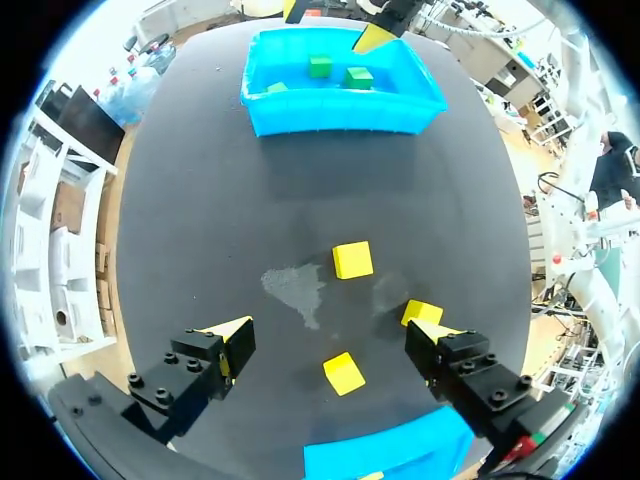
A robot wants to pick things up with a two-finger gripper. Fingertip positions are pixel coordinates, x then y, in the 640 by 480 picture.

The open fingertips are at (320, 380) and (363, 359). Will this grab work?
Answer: Yes

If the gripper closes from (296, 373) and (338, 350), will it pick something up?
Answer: No

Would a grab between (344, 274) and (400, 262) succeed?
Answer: No

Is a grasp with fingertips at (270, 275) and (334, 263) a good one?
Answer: No

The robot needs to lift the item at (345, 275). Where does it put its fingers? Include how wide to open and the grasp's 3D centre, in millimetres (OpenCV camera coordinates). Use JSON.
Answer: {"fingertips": [[324, 265], [373, 256]], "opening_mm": 52, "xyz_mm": [20, 17, 210]}

